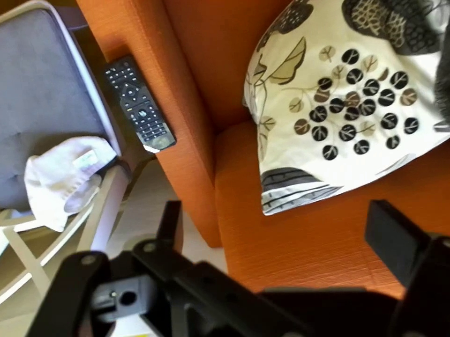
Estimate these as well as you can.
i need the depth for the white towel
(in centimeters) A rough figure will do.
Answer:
76 cm, roughly.
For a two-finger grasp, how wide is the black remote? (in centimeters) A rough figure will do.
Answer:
I'd say 5 cm.
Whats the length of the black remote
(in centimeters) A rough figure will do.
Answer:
16 cm, roughly.
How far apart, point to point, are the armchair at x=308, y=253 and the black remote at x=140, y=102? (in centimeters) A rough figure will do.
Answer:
I'd say 34 cm.
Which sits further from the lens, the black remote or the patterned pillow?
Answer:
That would be the black remote.
